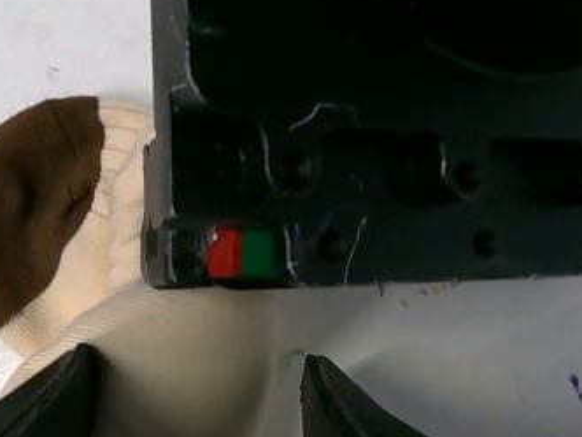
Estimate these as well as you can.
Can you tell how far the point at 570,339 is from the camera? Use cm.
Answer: 17 centimetres
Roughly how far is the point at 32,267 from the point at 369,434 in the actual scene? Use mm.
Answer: 115 millimetres
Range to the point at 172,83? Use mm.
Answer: 64 millimetres
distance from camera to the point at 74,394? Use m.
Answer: 0.12 metres
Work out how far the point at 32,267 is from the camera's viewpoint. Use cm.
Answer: 18 centimetres
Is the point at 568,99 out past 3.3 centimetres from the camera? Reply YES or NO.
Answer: YES
